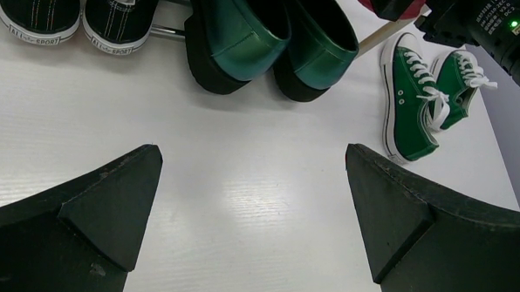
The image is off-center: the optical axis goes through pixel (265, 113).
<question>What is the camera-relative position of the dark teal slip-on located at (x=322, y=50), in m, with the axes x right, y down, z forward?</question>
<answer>[0.064, -0.070, 0.388]</answer>
